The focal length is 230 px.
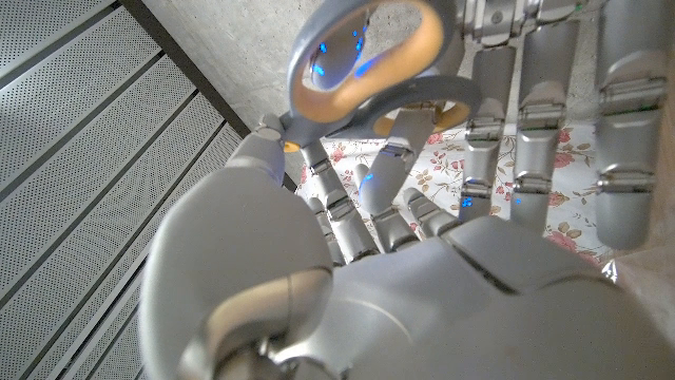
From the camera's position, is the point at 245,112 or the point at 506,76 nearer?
the point at 506,76

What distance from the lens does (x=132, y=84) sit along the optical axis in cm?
107.8

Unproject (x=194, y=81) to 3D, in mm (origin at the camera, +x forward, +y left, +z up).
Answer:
(1287, 753, 575)

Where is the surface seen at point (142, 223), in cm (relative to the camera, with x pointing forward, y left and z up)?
(110.1, 88.7, -11.8)

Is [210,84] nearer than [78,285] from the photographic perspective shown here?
No

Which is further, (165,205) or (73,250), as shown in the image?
(165,205)

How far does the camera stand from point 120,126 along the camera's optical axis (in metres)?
1.043

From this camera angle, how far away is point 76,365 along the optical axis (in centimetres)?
94.5

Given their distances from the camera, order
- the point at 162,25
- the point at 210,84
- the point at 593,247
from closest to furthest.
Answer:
the point at 593,247
the point at 162,25
the point at 210,84

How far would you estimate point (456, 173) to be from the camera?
2.255ft

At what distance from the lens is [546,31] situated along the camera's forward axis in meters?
0.101

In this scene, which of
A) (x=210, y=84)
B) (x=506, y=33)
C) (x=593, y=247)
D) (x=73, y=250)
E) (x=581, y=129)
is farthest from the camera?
(x=210, y=84)

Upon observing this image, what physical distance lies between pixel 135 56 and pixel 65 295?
967 millimetres

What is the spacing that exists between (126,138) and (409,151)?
136.6 cm

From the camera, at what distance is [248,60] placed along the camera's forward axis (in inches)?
43.38

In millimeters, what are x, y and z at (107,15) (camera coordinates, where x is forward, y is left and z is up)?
(1006, 964, 712)

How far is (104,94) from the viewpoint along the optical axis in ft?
3.292

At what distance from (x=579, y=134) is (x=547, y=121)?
28.12 inches

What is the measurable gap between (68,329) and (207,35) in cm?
125.6

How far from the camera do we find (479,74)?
0.392ft

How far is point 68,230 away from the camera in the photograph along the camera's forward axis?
91.1 cm

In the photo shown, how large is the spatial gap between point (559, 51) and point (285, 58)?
106.7 cm

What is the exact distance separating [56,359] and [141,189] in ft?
2.131
